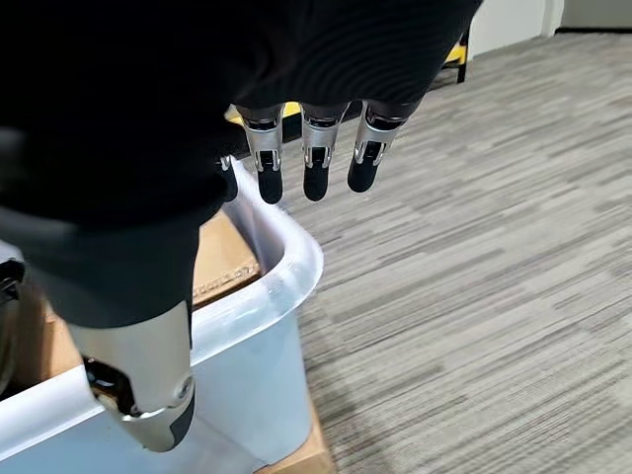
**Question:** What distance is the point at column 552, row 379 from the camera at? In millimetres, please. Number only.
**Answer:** 528

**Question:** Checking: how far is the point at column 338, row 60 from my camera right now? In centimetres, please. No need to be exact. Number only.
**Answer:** 7

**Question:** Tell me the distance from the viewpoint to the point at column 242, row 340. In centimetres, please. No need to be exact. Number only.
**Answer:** 21

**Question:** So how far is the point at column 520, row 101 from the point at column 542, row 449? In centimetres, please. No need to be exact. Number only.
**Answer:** 143

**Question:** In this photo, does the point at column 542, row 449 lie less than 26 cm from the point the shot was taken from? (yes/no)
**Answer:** No.

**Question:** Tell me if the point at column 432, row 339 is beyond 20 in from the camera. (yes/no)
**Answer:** Yes.

